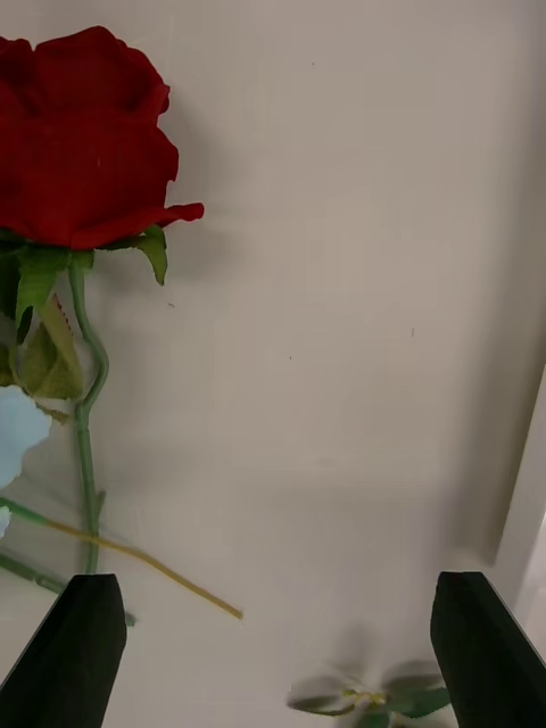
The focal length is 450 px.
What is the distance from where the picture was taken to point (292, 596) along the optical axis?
0.268 metres

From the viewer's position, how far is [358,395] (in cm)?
22.3

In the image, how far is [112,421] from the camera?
215 millimetres

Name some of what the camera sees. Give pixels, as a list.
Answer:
- red artificial rose [80,138]

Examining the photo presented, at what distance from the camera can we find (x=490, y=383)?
228mm

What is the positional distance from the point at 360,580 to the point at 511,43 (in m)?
0.277

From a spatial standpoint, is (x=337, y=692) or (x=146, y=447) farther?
(x=337, y=692)

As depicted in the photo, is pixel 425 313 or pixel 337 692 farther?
pixel 337 692

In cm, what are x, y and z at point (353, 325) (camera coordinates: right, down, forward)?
(4.0, -1.9, 21.0)

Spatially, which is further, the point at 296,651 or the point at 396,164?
the point at 296,651

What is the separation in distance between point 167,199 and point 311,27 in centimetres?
8.4

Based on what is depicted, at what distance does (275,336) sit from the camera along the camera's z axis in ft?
0.682

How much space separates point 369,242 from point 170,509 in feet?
0.548

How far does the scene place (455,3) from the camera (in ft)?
0.551

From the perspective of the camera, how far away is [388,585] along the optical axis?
0.273m

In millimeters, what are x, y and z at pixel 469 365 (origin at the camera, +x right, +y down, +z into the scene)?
(101, 0, 224)

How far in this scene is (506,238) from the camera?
0.202 m

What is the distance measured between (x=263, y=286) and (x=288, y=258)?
0.053ft
